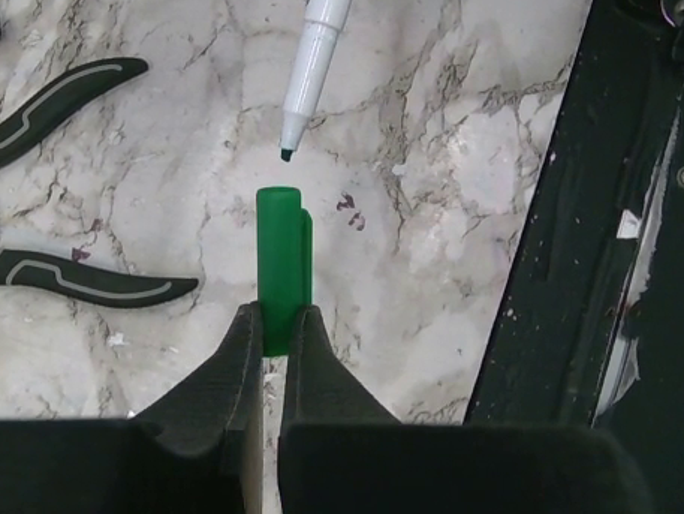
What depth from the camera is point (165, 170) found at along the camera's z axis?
0.29 metres

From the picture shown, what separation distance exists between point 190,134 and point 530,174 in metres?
0.18

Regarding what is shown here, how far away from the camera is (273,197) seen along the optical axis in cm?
13.8

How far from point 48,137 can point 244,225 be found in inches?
4.28

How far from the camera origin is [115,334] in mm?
281

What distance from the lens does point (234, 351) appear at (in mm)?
108

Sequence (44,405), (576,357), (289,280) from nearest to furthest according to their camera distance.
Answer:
1. (289,280)
2. (44,405)
3. (576,357)

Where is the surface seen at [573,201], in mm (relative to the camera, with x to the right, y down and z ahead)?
(125, -30, 322)

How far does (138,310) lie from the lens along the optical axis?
0.28 metres

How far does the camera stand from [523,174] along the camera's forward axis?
318 millimetres

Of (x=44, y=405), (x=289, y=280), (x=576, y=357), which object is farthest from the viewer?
(x=576, y=357)

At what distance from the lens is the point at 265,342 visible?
0.13m

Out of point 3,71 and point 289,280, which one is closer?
point 289,280

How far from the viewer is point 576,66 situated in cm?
33.0

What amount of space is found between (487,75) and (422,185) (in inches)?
2.84

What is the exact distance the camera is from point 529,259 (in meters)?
0.32

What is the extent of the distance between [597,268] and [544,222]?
3.8cm

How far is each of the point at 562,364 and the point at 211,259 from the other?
188 mm

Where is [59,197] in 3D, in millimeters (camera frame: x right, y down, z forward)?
(-141, -30, 284)

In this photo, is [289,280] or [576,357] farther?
[576,357]

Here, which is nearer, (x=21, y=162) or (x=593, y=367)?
(x=21, y=162)

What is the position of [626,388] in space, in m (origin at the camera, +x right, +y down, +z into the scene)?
(0.146, 0.068, 0.310)

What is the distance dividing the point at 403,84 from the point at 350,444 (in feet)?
0.99
